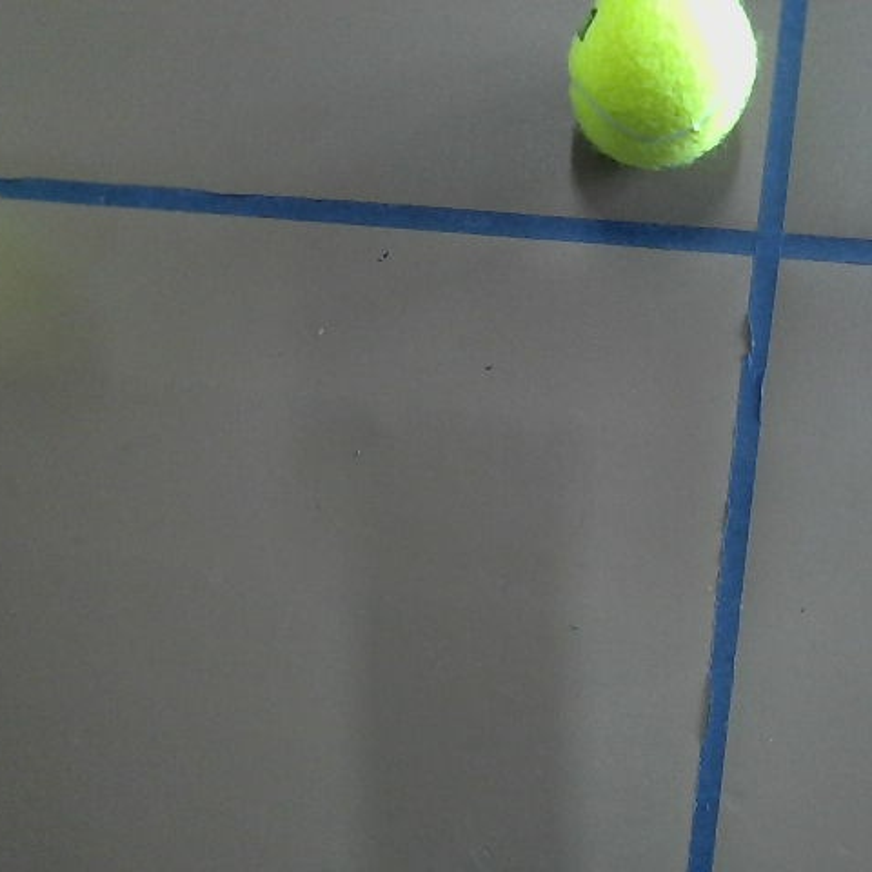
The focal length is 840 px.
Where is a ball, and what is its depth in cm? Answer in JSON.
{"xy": [660, 68], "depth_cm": 27.8}
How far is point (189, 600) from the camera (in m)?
0.37
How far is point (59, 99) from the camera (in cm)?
36.9
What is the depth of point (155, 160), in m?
0.37
